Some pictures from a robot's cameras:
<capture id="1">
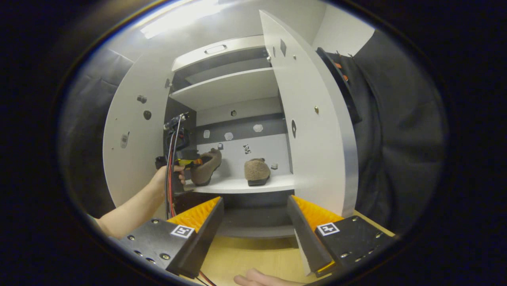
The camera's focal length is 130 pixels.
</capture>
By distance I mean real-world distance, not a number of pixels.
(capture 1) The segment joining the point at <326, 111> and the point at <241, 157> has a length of 0.572 m.
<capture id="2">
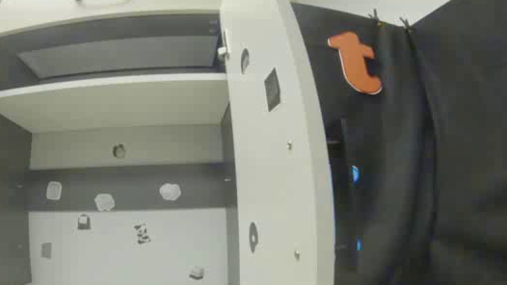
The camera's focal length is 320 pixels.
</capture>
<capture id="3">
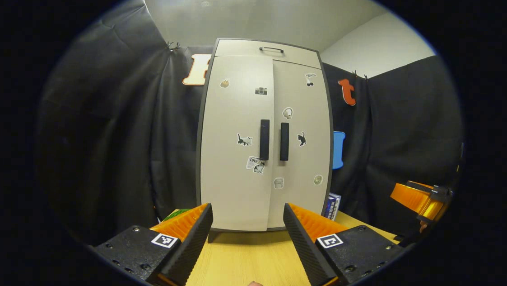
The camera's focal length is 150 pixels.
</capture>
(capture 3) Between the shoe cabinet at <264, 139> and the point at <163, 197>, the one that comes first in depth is the shoe cabinet at <264, 139>.
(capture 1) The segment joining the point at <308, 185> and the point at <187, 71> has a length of 0.746 m.
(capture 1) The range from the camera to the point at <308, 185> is 0.194 m.
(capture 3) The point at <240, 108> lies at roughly 0.431 m from the camera.
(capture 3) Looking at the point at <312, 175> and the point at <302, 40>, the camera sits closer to the point at <312, 175>.
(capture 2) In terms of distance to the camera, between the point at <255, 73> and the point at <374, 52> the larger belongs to the point at <374, 52>.
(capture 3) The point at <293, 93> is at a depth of 0.477 m.
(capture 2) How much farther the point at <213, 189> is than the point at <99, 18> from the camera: 0.208 m.
